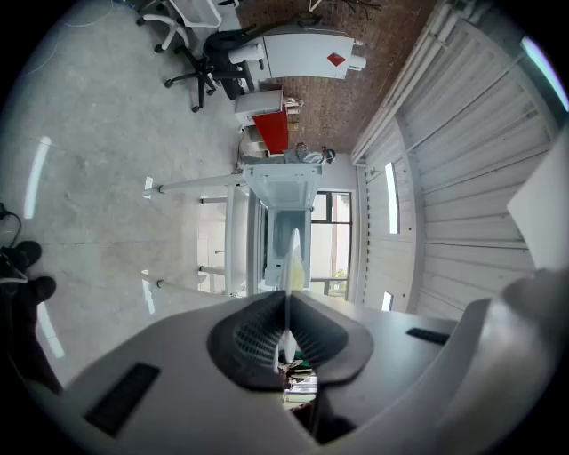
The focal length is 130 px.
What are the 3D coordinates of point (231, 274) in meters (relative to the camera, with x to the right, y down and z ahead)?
(-0.294, 0.266, 0.678)

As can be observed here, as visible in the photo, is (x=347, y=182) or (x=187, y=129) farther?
(x=347, y=182)

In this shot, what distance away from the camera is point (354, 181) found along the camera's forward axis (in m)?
3.277

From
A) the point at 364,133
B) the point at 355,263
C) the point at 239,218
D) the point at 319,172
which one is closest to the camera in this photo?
the point at 319,172

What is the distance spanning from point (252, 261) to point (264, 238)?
0.138 meters

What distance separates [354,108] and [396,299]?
3509 mm

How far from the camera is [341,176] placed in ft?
10.837

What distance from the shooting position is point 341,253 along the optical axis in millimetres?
3448

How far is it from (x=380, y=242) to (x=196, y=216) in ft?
10.584

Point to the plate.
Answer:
(292,259)

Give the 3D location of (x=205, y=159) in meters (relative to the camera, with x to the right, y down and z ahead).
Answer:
(-0.805, -0.668, 1.158)

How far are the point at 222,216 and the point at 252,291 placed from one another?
46.64 inches

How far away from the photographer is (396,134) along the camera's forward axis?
1.725 metres

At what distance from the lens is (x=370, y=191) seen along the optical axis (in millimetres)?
2944

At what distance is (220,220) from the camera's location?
1.471 m

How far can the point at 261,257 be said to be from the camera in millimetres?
640

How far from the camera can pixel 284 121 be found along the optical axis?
1.714 m

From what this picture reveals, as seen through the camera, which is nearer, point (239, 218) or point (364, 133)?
point (239, 218)
